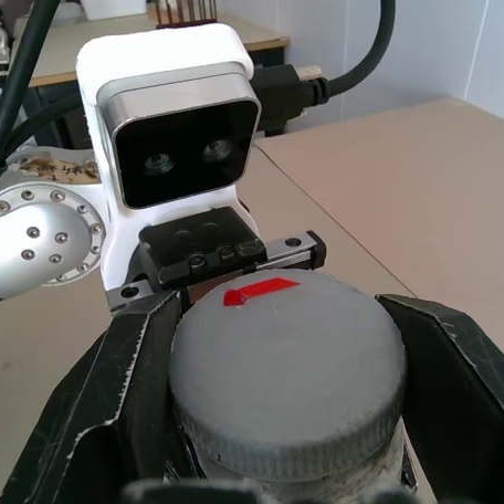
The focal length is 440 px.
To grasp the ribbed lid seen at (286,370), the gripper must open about 43 mm.
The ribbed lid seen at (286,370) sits 80 mm from the camera.
